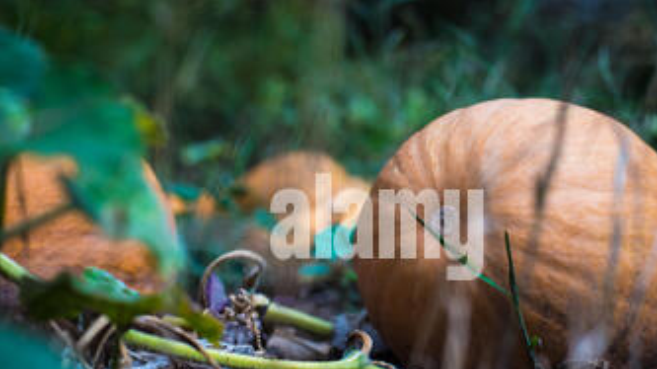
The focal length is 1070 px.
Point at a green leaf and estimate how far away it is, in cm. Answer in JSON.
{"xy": [109, 300], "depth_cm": 65.2}
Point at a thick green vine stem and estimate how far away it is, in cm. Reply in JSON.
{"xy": [281, 366], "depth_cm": 81.8}
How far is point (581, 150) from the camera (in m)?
0.929
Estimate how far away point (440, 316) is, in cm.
91.1
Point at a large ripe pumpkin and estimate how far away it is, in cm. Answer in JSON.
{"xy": [559, 249], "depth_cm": 90.3}
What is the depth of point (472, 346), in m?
0.911
